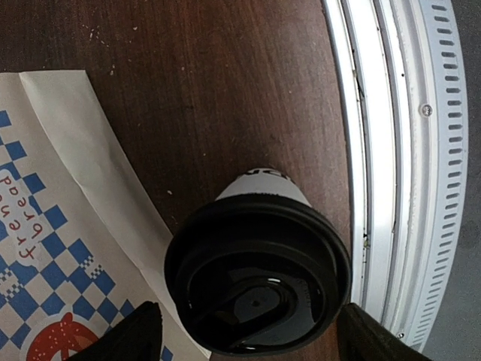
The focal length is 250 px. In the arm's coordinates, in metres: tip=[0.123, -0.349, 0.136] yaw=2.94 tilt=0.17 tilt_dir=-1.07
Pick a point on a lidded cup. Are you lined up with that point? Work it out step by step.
Lidded cup: at (259, 282)
Going straight down, the gripper lands at: (251, 307)
Offset right in the image ~ 0.004 m
Offset up in the image ~ 0.016 m
Image right, in the arm's axes = (cos(yaw), sin(yaw)) = (cos(2.94), sin(2.94)) = (-0.980, 0.200)
Image up, in the arm's axes = (-sin(yaw), cos(yaw)) = (-0.200, -0.980)
Move = offset right * image right + offset up * image up = 0.004 * (-0.980, 0.200) + 0.016 * (-0.200, -0.980) = (-0.007, -0.015) m
New position = tip + move = (0.123, -0.349) + (-0.007, -0.015) = (0.116, -0.364) m
Length of the move = sqrt((-0.007)**2 + (-0.015)**2) = 0.017 m
Lined up (within 0.02 m)? 0.017 < 0.02, so yes
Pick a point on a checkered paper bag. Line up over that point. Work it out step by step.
Checkered paper bag: at (45, 249)
Going straight down, the gripper lands at: (251, 307)
Offset right in the image ~ -0.104 m
Offset up in the image ~ 0.020 m
Image right, in the arm's axes = (cos(yaw), sin(yaw)) = (cos(2.94), sin(2.94)) = (-0.980, 0.200)
Image up, in the arm's axes = (-sin(yaw), cos(yaw)) = (-0.200, -0.980)
Move = offset right * image right + offset up * image up = -0.104 * (-0.980, 0.200) + 0.020 * (-0.200, -0.980) = (0.098, -0.040) m
New position = tip + move = (0.123, -0.349) + (0.098, -0.040) = (0.221, -0.389) m
Length of the move = sqrt(0.098**2 + (-0.040)**2) = 0.106 m
Already lined up (within 0.02 m)? 0.106 >= 0.02, so no
